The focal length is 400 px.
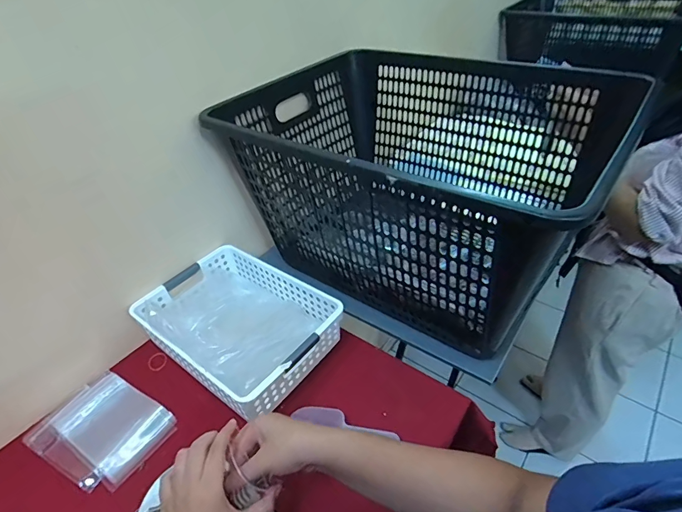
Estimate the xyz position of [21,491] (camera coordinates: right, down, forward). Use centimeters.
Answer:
(-41.0, 30.3, 51.6)

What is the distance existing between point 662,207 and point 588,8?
5.123ft

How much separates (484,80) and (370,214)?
0.401m

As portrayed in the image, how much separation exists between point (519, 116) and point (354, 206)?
411mm

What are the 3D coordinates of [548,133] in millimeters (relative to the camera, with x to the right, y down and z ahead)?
(364, -214, 705)

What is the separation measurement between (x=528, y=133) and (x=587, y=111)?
93 mm

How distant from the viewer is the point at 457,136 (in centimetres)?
80.1

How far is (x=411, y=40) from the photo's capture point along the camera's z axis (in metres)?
1.326

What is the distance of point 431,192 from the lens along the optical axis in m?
0.406

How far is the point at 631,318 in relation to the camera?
0.841m

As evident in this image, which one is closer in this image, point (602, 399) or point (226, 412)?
point (226, 412)

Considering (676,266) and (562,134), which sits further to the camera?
(676,266)

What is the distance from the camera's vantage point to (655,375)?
136.4 cm

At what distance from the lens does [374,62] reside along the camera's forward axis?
0.830 metres

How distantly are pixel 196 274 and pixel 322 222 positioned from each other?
289mm

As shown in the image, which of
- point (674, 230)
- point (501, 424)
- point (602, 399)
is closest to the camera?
point (674, 230)

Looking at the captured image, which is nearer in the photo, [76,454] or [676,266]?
[76,454]

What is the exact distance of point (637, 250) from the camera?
29.95 inches

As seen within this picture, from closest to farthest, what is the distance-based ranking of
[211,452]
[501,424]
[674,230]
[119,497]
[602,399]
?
[211,452] → [119,497] → [674,230] → [602,399] → [501,424]

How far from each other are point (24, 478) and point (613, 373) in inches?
44.71

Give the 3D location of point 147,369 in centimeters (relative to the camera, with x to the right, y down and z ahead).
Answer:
(-31.3, 18.4, 64.9)

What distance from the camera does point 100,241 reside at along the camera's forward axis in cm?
86.0

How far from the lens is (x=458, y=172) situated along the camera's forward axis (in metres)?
0.834
